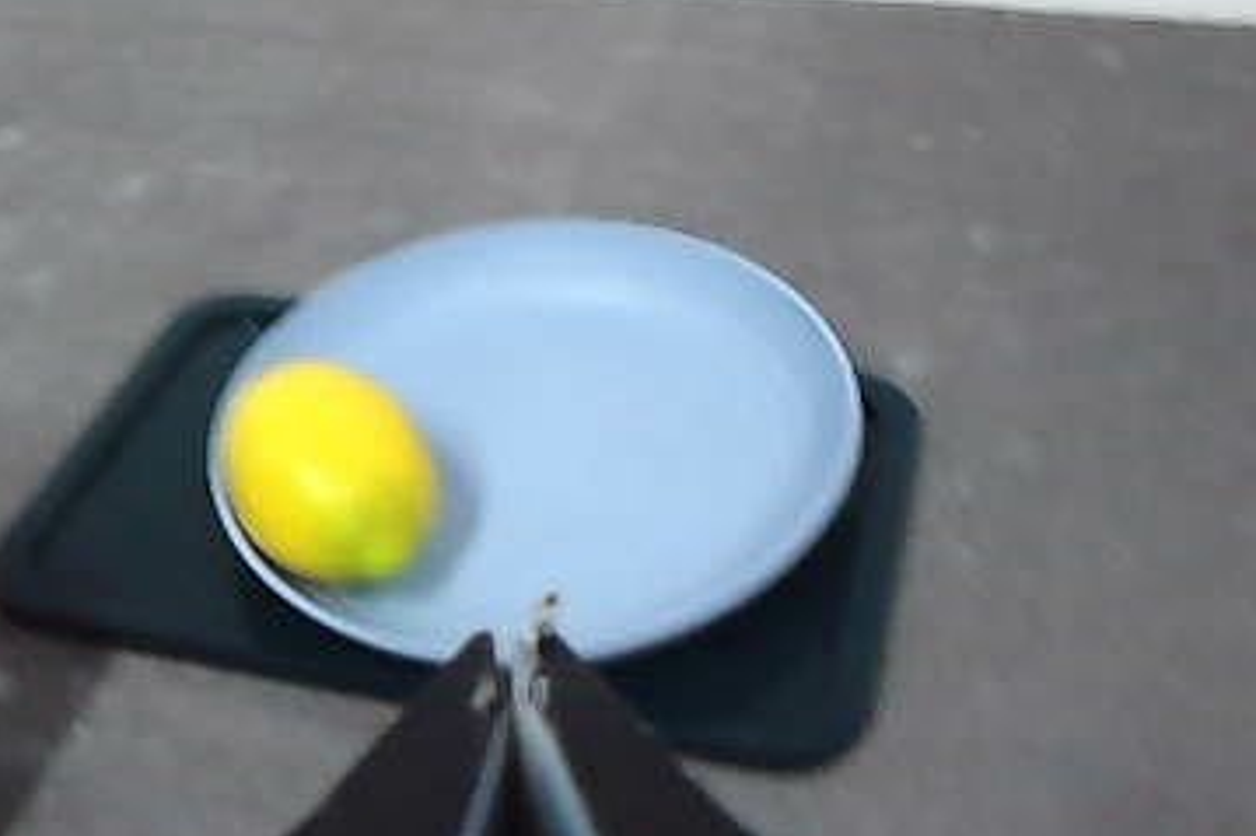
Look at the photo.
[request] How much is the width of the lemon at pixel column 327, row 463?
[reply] 6.0 centimetres
